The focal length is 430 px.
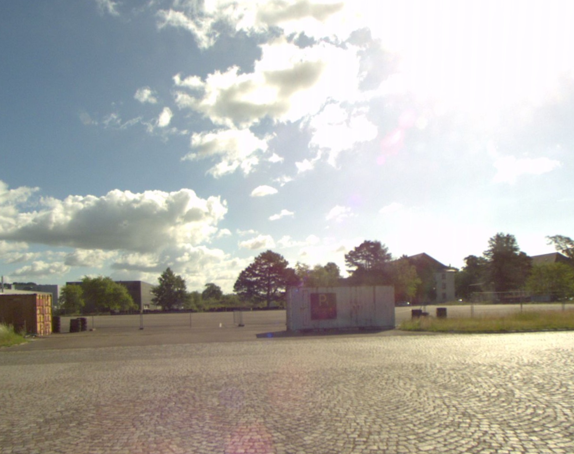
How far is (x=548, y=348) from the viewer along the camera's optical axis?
1385 cm

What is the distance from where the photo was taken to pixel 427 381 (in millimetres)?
8402

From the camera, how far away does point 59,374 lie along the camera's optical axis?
10.7 metres

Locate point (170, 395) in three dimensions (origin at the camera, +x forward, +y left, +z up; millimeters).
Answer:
(7648, 2204, -3162)

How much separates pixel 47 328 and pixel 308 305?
15915mm

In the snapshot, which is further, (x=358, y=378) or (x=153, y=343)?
(x=153, y=343)

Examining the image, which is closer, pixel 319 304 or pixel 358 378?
pixel 358 378

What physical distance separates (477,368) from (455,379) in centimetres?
178

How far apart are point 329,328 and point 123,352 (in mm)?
11612

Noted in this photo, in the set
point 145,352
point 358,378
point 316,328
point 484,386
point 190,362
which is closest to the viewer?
point 484,386

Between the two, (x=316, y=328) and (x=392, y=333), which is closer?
(x=392, y=333)

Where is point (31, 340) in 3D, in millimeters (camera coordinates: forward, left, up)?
(23137, 14218, -6310)

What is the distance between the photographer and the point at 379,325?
79.0 feet

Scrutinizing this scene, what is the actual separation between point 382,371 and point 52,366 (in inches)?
379

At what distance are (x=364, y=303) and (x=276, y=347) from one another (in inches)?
335

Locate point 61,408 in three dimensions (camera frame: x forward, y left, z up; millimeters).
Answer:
(6910, 3867, -3081)

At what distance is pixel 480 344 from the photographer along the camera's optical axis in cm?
1539

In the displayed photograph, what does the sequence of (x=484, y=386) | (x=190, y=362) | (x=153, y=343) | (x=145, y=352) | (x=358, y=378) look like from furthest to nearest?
1. (x=153, y=343)
2. (x=145, y=352)
3. (x=190, y=362)
4. (x=358, y=378)
5. (x=484, y=386)

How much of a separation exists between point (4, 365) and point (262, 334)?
489 inches

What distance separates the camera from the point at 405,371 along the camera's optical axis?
9629mm

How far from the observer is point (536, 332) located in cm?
2076

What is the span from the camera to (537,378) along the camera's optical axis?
8.61 meters

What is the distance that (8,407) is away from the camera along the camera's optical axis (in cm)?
705
